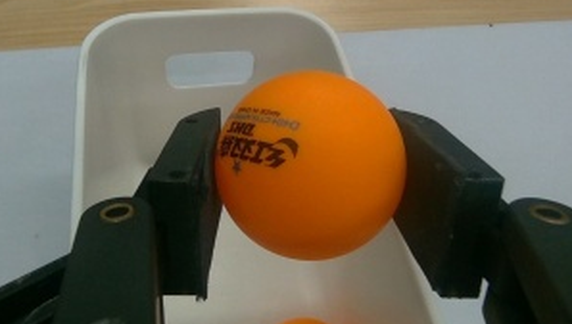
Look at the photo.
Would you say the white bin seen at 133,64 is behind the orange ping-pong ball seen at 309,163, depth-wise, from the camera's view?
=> yes
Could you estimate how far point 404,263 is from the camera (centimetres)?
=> 12.8 centimetres
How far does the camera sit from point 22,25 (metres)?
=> 0.308 metres
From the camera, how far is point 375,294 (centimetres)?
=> 15.2 centimetres
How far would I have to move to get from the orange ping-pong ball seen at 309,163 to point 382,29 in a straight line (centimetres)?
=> 31.8 centimetres
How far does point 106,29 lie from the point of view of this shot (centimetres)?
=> 15.5 centimetres
